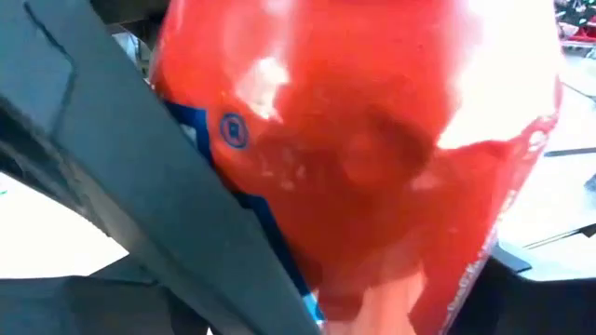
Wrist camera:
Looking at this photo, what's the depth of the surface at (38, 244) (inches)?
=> 13.4 in
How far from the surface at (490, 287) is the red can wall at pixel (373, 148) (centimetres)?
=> 4.3 cm
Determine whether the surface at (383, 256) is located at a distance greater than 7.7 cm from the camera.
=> no
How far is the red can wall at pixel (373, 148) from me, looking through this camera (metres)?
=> 0.049 m
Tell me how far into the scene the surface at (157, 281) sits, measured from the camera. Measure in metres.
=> 0.055 m
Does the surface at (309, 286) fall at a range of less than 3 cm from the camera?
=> no
